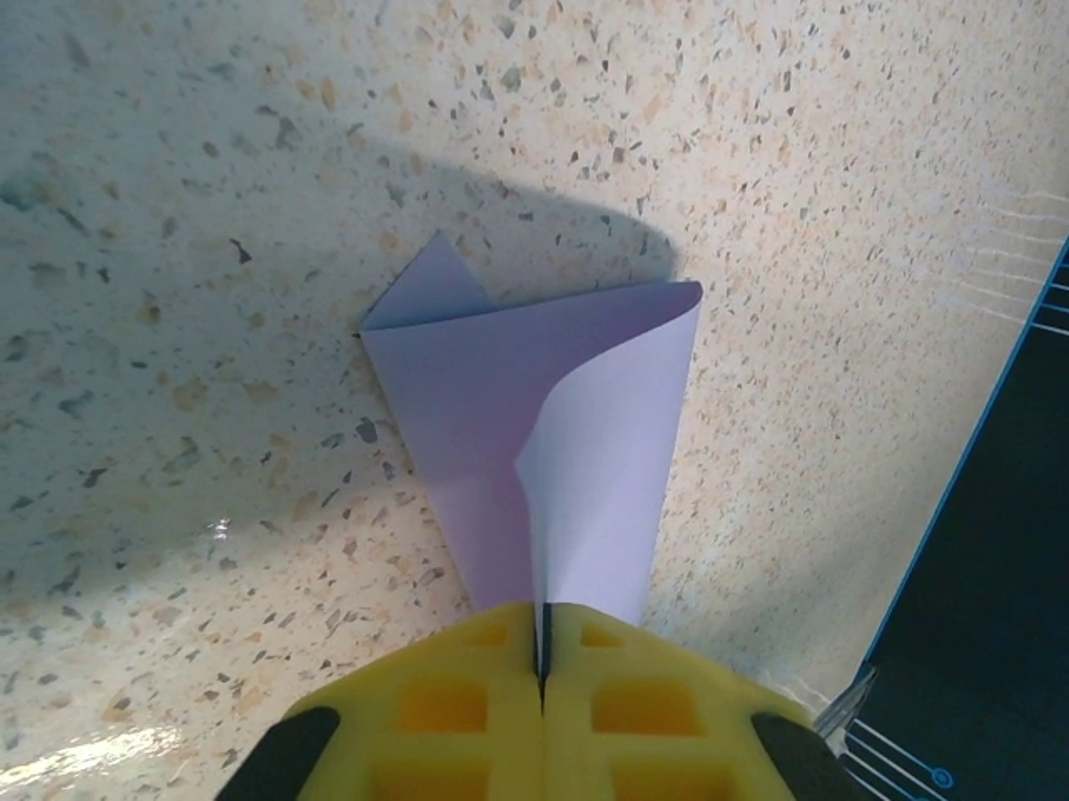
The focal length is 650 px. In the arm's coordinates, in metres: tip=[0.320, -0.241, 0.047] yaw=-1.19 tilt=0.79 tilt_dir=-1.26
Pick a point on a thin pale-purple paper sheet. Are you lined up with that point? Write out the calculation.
Thin pale-purple paper sheet: at (537, 413)
Going straight down, the gripper lands at: (399, 521)
Gap right in the picture ≈ 0.025 m
Gap up in the picture ≈ 0.016 m
Picture right, in the arm's axes = (cos(yaw), sin(yaw)) = (cos(-1.19), sin(-1.19)) = (0.372, -0.928)
Picture up, in the arm's axes = (-sin(yaw), cos(yaw)) = (0.928, 0.372)
Move = gap right · picture right + gap up · picture up = 0.025 · (0.372, -0.928) + 0.016 · (0.928, 0.372) = (0.024, -0.017) m
New position = tip + move = (0.320, -0.241) + (0.024, -0.017) = (0.344, -0.258) m
Distance to move = √(0.024² + (-0.017)²) = 0.029 m
Lined up (within 0.02 m)? 0.029 ≥ 0.02, so no
